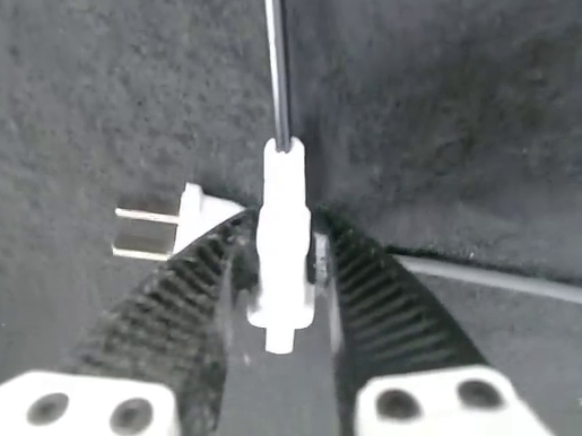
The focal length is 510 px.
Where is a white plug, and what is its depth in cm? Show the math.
Location: (283, 308)
Edges: (257, 246), (309, 246)
Size in the image = 309 − 257 = 52 px
Actual size ≈ 1.2 cm
Distance from the camera = focal length × actual size / size in the image = 510 × 1.2 / 52 = 11.8 cm
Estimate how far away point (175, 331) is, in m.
0.09
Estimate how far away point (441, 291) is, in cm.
14.7
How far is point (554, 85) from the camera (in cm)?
10.2
